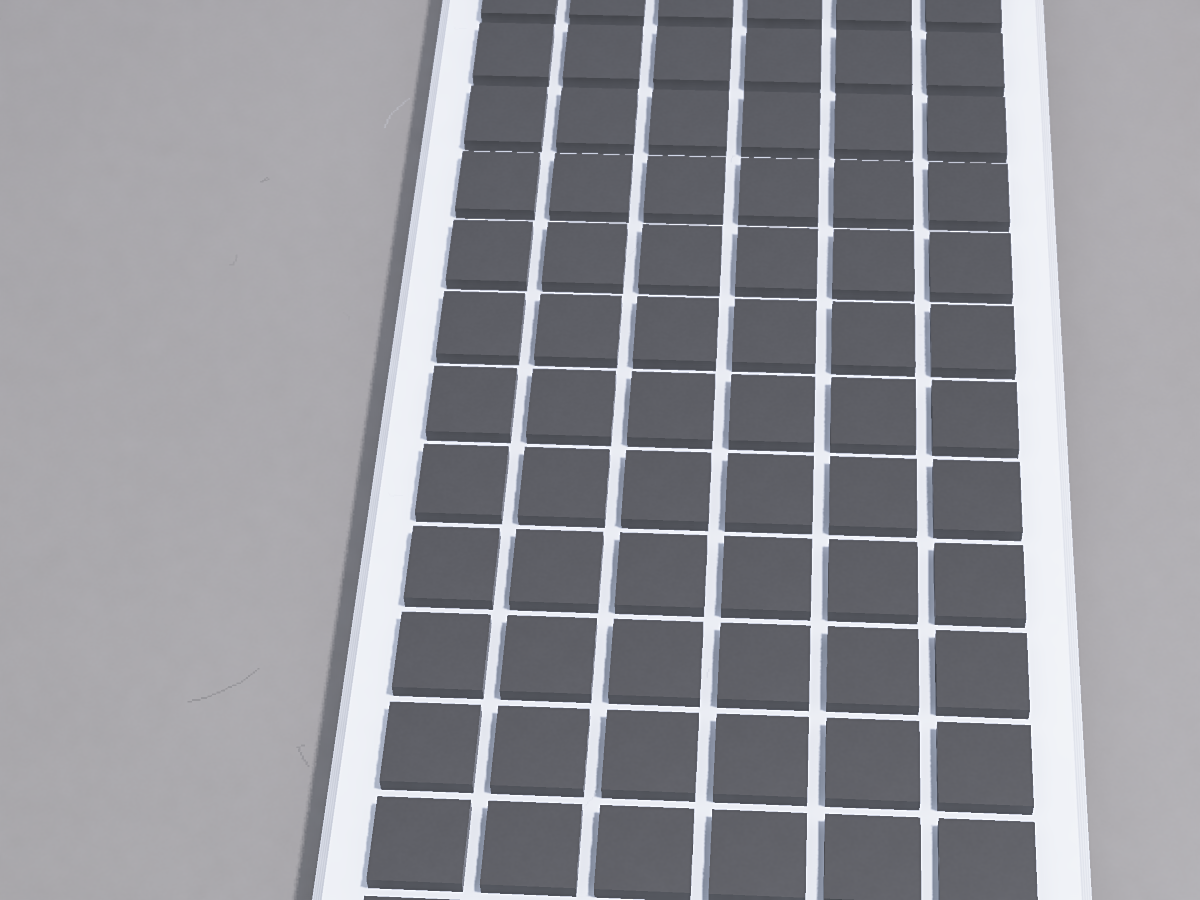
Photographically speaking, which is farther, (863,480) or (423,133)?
(423,133)

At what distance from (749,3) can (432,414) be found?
12.8 cm

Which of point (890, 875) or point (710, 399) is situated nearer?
point (890, 875)

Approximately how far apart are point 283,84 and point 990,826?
240 millimetres

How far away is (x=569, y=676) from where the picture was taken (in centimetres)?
46.6

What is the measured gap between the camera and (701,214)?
1.747ft

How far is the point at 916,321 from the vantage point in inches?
20.37

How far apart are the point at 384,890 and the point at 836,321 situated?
0.477ft

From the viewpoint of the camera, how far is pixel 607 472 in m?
0.49

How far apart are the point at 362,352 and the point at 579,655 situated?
3.84 inches

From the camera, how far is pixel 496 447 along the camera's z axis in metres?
0.50

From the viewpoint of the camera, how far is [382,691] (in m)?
0.47

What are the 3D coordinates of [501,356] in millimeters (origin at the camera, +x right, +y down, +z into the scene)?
(-19, -18, 512)

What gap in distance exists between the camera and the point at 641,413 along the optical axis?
1.646ft

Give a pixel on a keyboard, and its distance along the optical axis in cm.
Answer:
[721,469], 49.7 cm

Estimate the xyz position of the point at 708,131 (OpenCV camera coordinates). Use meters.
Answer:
(0.022, -0.065, 0.546)

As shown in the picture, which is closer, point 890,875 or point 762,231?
point 890,875

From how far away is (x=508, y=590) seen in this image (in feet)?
1.58
